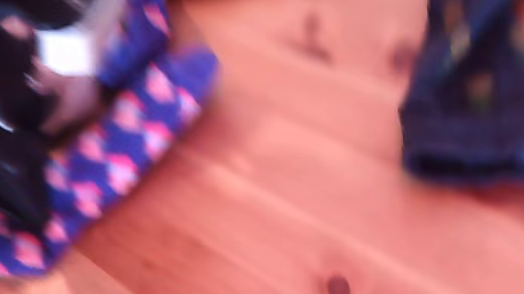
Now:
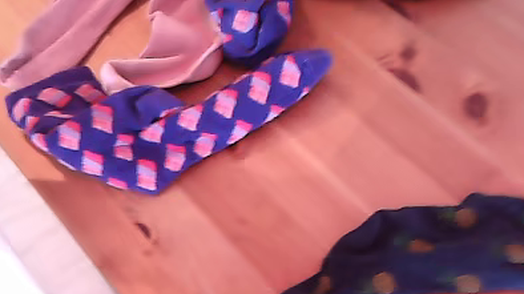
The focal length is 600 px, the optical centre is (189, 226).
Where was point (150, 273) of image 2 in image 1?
out of view
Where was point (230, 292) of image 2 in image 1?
out of view
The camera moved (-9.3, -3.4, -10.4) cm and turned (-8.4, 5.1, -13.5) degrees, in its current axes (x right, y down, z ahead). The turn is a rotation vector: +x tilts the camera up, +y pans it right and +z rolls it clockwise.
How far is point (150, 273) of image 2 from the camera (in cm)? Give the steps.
Same point in image 1: out of view, so can't triangulate
Depth by eye ≈ 43.8 cm
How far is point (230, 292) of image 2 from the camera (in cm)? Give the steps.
Same point in image 1: out of view, so can't triangulate
Depth by eye ≈ 42.4 cm
